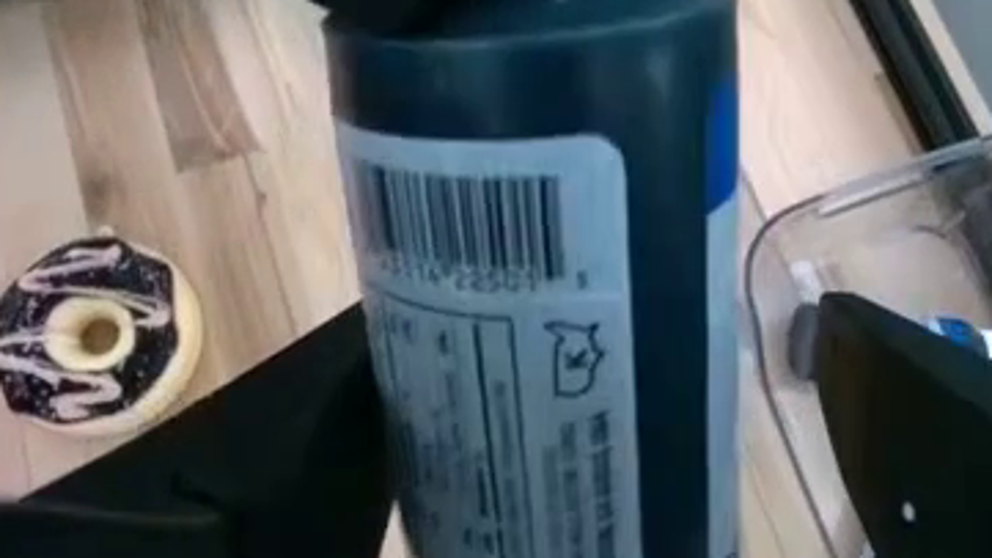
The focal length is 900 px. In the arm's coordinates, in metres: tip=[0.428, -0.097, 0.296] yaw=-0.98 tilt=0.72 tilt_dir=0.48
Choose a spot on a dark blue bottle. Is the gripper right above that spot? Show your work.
Dark blue bottle: at (531, 306)
Going straight down, the gripper lands at: (620, 326)
Gap right in the picture ≈ -0.014 m
Gap up in the picture ≈ -0.007 m, after correcting for the viewing angle (in raw pixels, the point is above the landing spot)
Picture right, in the arm's axes = (cos(yaw), sin(yaw)) = (cos(-0.98), sin(-0.98)) = (0.557, -0.830)
Picture up, in the arm's axes = (-sin(yaw), cos(yaw)) = (0.830, 0.557)
Move = gap right * picture right + gap up * picture up = -0.014 * (0.557, -0.830) + (-0.007) * (0.830, 0.557) = (-0.014, 0.008) m
Target = tip + move = (0.428, -0.097) + (-0.014, 0.008) = (0.414, -0.089) m
Distance to move = sqrt((-0.014)^2 + 0.008^2) = 0.016 m
Lined up (within 0.02 m)? 0.016 < 0.02, so yes
